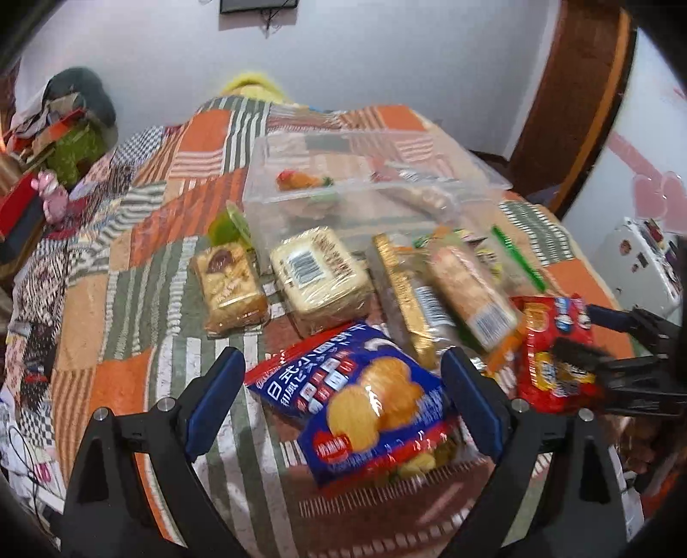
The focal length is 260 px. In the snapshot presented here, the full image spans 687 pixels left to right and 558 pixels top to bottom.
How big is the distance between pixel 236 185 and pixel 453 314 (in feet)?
1.019

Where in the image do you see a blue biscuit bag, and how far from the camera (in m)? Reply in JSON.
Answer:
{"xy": [365, 399], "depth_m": 0.099}

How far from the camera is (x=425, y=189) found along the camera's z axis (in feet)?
0.702

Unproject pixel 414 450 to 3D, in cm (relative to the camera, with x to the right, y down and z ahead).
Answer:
(2.8, 7.0, 8.8)

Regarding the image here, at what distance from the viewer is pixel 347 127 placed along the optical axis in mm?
586

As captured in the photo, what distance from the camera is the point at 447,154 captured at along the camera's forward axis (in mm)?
310

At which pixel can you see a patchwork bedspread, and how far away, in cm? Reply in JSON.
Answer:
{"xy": [141, 240], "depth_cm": 26.5}

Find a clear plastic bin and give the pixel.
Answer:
[365, 180]

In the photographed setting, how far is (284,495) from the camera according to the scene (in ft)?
0.375

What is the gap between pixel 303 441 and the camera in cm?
10.1

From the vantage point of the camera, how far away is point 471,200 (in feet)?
0.767

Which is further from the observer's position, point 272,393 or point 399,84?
point 399,84

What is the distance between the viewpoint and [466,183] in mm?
216

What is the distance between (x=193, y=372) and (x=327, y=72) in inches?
62.62

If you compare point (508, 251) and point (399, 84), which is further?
point (399, 84)

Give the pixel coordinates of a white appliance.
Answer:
(644,261)

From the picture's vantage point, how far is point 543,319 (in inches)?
6.24

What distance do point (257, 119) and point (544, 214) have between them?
0.662 m

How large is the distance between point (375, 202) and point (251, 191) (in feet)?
0.329

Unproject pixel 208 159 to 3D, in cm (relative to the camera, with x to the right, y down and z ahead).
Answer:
(-29.8, -25.8, 47.8)

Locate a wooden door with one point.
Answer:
[575, 99]

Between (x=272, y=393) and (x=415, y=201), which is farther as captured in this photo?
(x=415, y=201)
